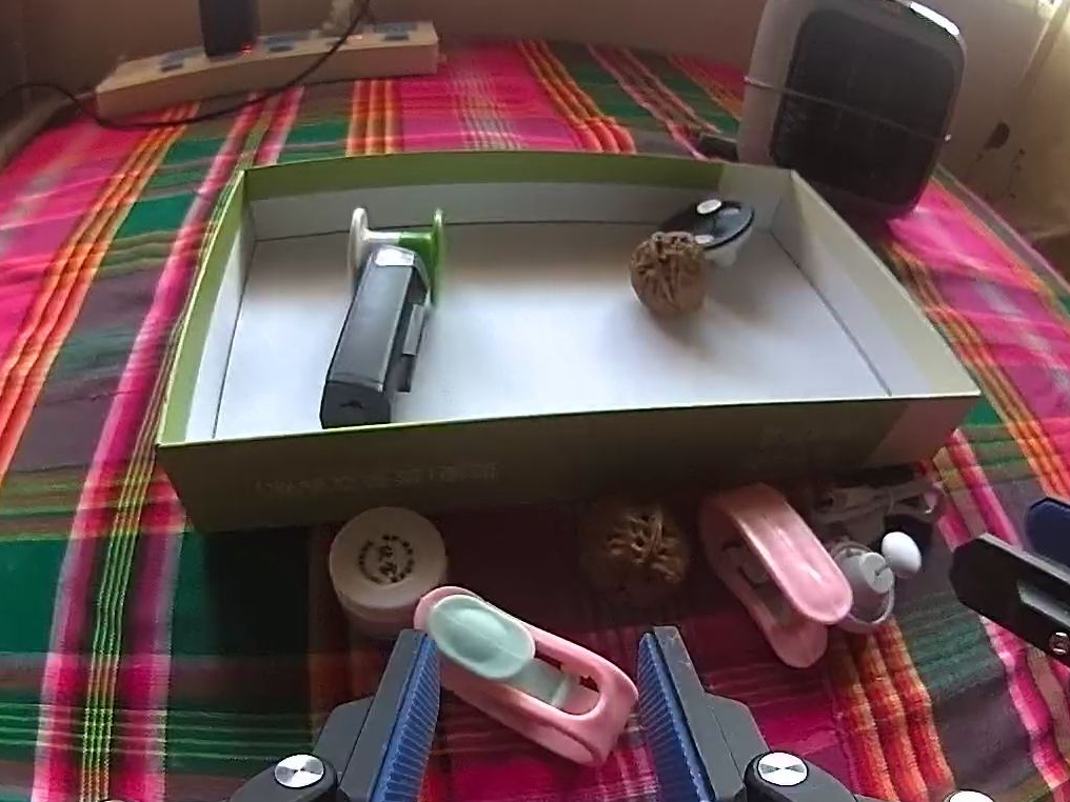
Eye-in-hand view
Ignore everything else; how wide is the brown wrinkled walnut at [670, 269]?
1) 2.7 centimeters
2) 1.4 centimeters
1

